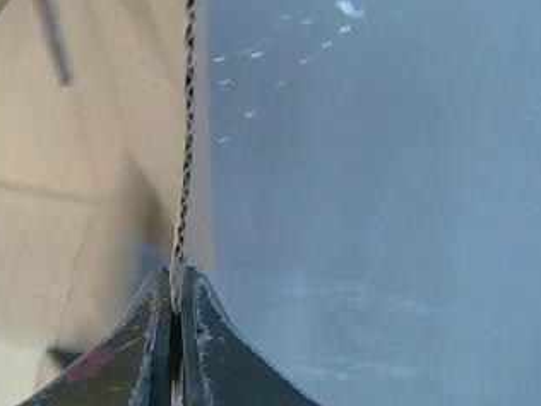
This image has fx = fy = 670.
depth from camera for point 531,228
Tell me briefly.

31.1 cm, roughly.

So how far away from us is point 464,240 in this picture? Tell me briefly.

It's about 30.8 cm away.

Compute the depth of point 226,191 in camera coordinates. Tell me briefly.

Approximately 30.1 cm.

